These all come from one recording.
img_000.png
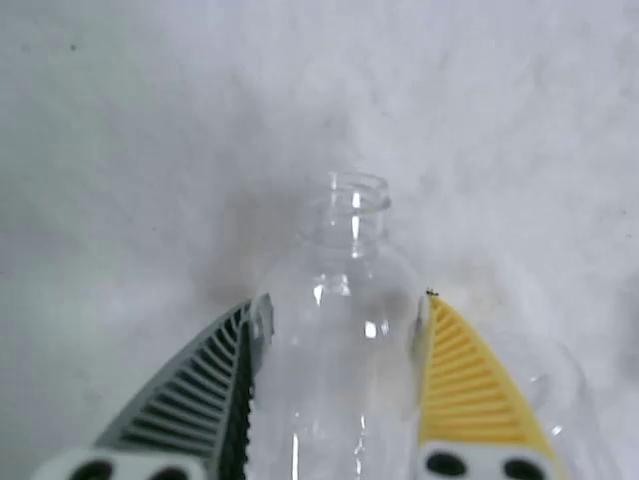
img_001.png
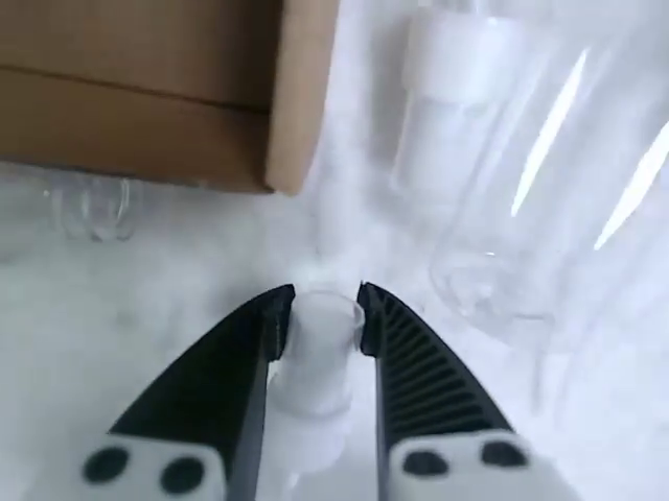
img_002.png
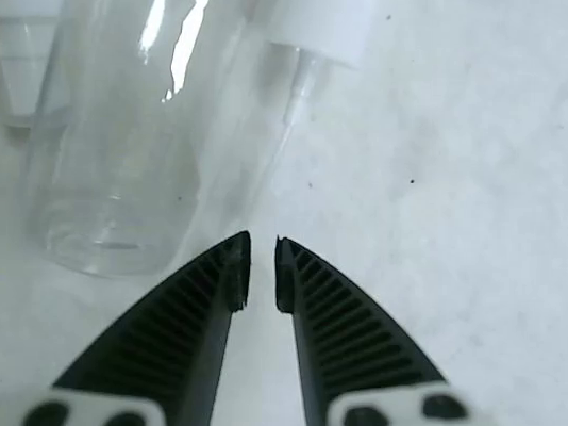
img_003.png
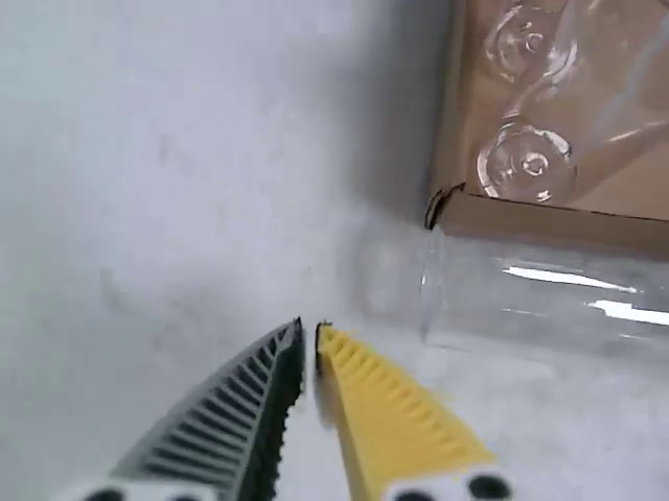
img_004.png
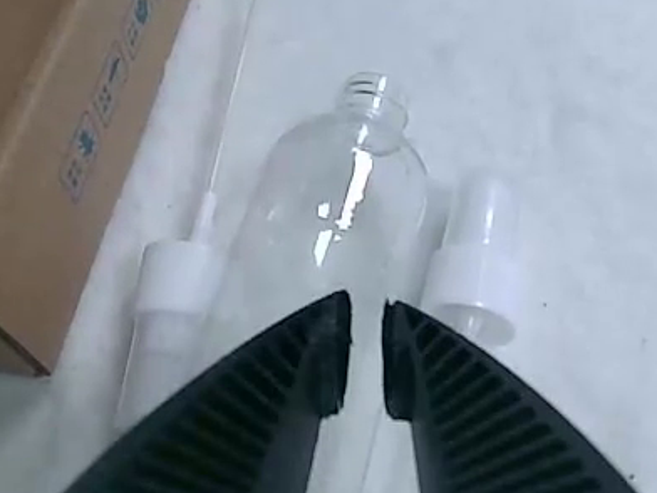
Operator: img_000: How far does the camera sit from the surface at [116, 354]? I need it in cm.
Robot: 13.9
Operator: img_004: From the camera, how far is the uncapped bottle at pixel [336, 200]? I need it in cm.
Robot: 21.8
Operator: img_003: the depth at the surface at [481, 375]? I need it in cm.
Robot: 17.8
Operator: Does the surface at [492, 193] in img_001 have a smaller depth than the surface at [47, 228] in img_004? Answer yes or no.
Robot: yes
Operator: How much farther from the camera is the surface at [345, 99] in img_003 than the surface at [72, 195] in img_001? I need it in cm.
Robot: 6.5
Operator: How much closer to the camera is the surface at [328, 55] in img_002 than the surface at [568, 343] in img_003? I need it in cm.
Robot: 5.0
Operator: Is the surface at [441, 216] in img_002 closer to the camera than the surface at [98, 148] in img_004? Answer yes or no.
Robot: yes
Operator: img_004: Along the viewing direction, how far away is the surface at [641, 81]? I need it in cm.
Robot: 23.8
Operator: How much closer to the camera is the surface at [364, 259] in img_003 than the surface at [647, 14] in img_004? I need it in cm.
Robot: 6.1
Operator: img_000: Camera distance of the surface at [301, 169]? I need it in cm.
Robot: 12.5
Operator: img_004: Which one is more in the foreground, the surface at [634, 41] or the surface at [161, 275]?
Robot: surface at [161, 275]
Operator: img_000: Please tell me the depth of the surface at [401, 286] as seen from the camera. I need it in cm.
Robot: 12.9
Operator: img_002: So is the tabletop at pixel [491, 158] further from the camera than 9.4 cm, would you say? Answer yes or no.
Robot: yes
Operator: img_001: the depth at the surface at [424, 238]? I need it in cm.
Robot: 15.2
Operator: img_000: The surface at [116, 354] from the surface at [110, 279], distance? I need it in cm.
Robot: 2.4
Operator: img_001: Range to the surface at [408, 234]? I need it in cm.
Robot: 15.1
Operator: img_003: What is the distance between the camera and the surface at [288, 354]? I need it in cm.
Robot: 11.7
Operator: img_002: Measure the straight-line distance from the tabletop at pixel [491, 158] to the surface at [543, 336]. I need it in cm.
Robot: 6.6
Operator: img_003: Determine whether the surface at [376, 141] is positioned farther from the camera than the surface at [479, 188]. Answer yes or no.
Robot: yes
